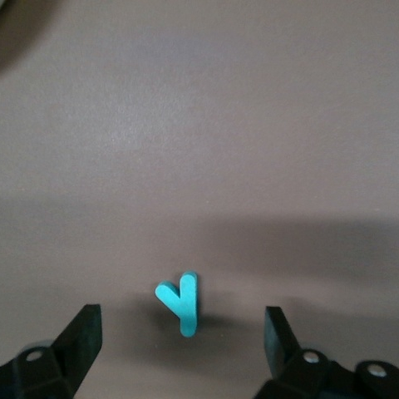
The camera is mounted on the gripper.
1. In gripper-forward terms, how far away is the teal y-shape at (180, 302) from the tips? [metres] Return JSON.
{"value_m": 0.011}
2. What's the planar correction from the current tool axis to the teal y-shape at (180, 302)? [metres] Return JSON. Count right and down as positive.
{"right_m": -0.003, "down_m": -0.003}
